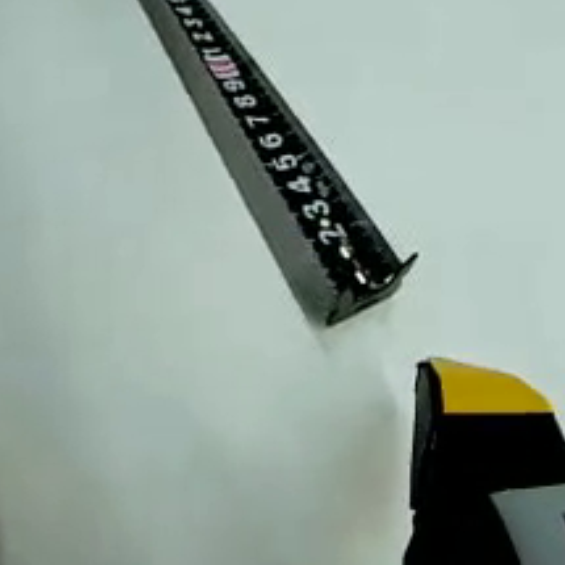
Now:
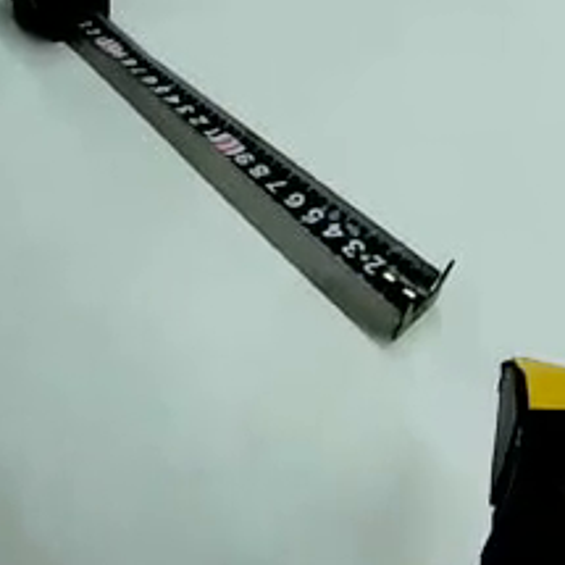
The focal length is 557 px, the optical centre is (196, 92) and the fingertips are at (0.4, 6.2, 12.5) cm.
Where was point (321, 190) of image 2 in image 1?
[303, 136]
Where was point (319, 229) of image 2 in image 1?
[285, 179]
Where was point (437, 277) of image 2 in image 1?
[396, 268]
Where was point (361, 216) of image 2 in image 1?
[336, 176]
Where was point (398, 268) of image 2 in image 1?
[355, 246]
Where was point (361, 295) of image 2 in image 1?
[307, 265]
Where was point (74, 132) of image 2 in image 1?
[89, 29]
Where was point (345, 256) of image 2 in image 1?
[303, 216]
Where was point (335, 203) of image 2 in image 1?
[312, 154]
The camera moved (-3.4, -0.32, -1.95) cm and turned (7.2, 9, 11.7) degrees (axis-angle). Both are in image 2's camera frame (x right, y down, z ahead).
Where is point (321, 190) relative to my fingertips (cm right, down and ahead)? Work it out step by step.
Match in image 1: (303, 136)
Lens distortion: small
Without the rotation = (303, 136) rotated by (-7.2, -9, -11.7) degrees = (229, 192)
Parallax in x = 229 - 321 = -92 px
Pixels from centre = 229 - 196 = 33 px
Depth = (focal length * move right - pixels from centre * move ahead) / parallax = (557 * (-3.4) - 33 * (-1.95)) / (-92) = (-1893.8 - (-64.35)) / (-92) = -1829.45 / (-92) = 19.9 cm
Right of the camera ≈ 4.6 cm
Down from the camera ≈ 3.6 cm
From the fingertips = (right, down, depth) - fingertips = (4.6, 3.6, 19.9) - (0.4, 6.2, 12.5) = (4.2, -2.6, 7.4) cm
Between the fingers? no
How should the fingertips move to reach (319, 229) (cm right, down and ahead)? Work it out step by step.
Match in image 1: (285, 179)
Lens distortion: small
Without the rotation = (285, 179) rotated by (-7.2, -9, -11.7) degrees = (221, 239)
Parallax in x = 221 - 319 = -98 px
Pixels from centre = 221 - 196 = 25 px
Depth = (focal length * move right - pixels from centre * move ahead) / parallax = (557 * (-3.4) - 25 * (-1.95)) / (-98) = (-1893.8 - (-48.75)) / (-98) = -1845.05 / (-98) = 18.8 cm
Right of the camera ≈ 4.3 cm
Down from the camera ≈ 4.8 cm
From the fingertips = (right, down, depth) - fingertips = (4.3, 4.8, 18.8) - (0.4, 6.2, 12.5) = (3.9, -1.4, 6.3) cm
Between the fingers? no
